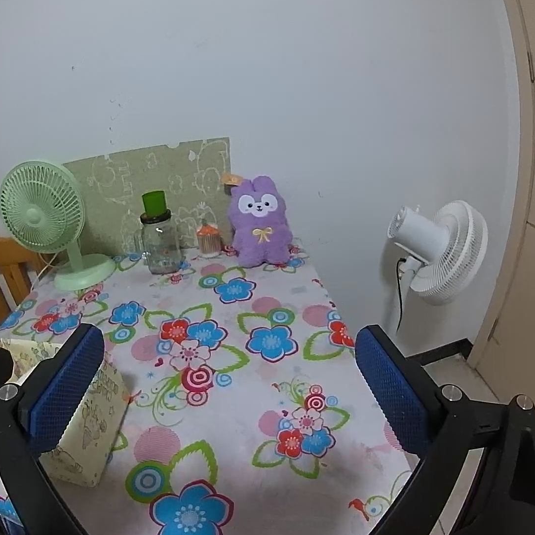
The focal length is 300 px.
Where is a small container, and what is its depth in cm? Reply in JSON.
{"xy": [161, 248], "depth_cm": 68.6}
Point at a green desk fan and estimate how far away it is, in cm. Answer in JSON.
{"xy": [40, 202], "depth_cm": 54.2}
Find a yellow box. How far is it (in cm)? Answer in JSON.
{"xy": [78, 460], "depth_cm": 21.3}
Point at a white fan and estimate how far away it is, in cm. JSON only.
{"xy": [446, 248], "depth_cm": 62.5}
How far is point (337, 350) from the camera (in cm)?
41.9
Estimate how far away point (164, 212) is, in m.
0.673
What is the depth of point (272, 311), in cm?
53.6
